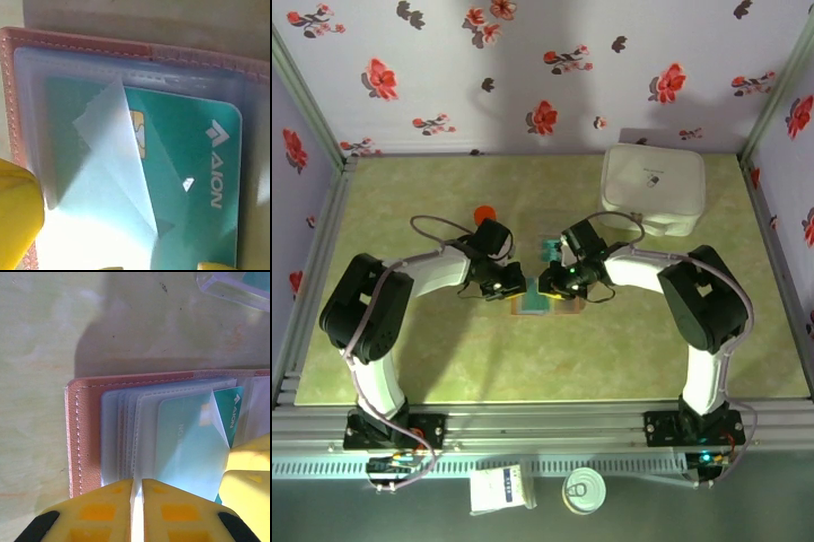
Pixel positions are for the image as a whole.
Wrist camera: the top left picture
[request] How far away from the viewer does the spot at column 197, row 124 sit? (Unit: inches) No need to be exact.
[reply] About 3 in
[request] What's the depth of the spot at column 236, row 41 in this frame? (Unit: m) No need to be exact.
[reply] About 0.08 m
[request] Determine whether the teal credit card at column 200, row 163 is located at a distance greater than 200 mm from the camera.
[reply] No
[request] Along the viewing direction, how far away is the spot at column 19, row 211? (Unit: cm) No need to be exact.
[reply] About 12 cm
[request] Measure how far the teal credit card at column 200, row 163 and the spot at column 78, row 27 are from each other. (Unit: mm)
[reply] About 52 mm
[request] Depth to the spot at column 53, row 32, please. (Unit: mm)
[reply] About 121 mm
